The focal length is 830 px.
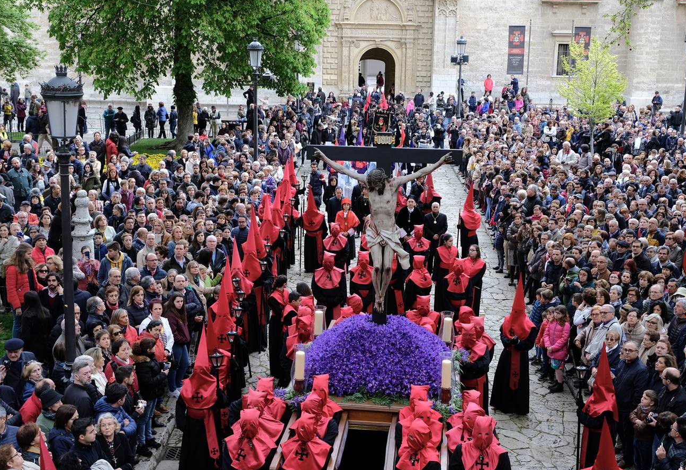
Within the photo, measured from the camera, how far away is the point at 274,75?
29632 millimetres

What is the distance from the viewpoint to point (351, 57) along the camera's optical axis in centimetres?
4573

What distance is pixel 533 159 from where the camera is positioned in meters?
22.5

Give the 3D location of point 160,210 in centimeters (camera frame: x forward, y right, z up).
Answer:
(1574, -347, 47)

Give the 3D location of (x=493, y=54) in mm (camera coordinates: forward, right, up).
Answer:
(45067, 8191, 9817)

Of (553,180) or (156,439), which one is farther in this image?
(553,180)

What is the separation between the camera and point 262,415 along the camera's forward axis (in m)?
8.79

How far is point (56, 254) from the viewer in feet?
47.5

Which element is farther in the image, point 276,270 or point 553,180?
point 553,180

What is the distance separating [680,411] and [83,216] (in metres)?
9.32

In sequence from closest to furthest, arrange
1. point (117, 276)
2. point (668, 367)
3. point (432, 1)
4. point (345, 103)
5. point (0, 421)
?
point (0, 421) → point (668, 367) → point (117, 276) → point (345, 103) → point (432, 1)

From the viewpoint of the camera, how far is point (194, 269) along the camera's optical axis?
12.6 meters

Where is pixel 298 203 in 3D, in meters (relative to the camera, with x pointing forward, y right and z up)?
(19.66, -1.05, 0.74)

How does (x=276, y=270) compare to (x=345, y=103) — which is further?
(x=345, y=103)

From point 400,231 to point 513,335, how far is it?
2.69 m

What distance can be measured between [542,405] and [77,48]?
22.6 metres

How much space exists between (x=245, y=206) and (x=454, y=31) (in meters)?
31.1

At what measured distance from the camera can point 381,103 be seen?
34.6m

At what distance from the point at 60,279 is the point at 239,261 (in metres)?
2.62

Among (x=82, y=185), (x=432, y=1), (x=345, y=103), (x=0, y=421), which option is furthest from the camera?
(x=432, y=1)

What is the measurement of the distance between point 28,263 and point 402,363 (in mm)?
6057

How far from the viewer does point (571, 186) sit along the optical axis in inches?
731

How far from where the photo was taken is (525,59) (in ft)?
148
